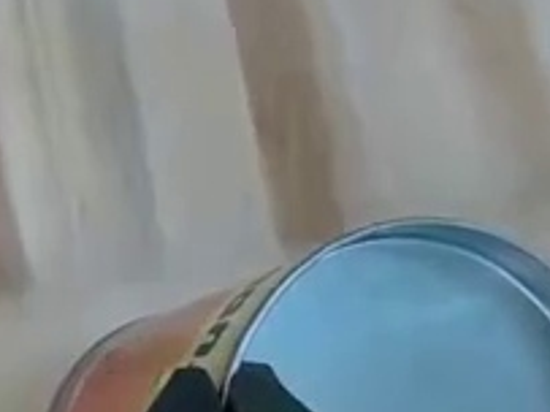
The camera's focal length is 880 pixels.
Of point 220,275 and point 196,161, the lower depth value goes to point 220,275.
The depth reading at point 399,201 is 0.33 m.
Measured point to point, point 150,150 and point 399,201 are 0.09 m apart.
